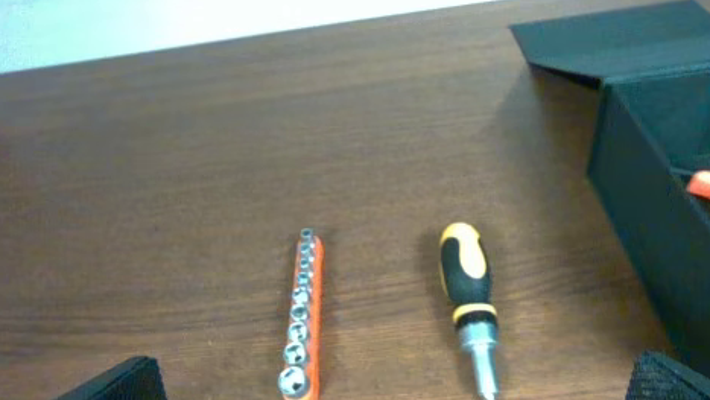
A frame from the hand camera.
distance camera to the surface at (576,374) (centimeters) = 26
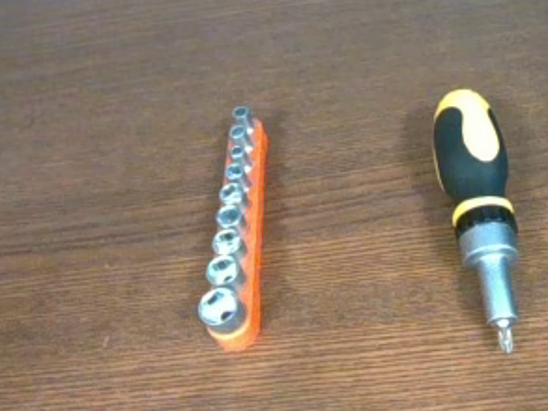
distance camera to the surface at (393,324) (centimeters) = 23
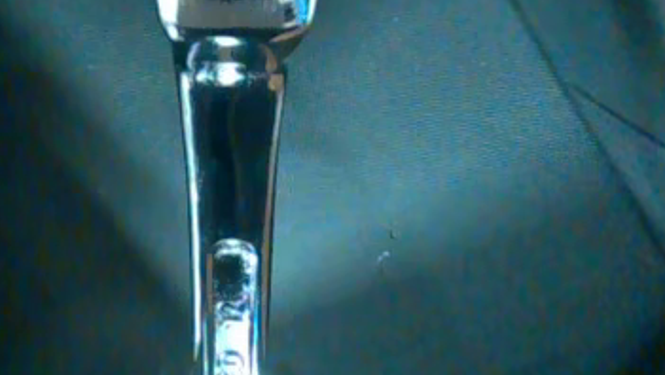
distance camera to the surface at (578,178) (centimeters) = 18
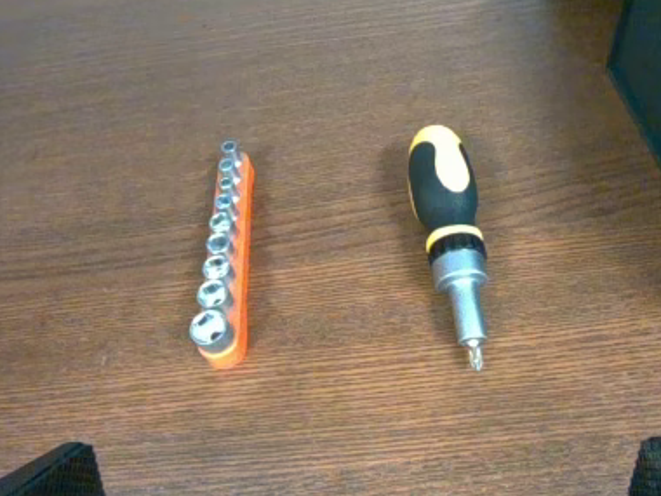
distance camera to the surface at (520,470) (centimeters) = 19
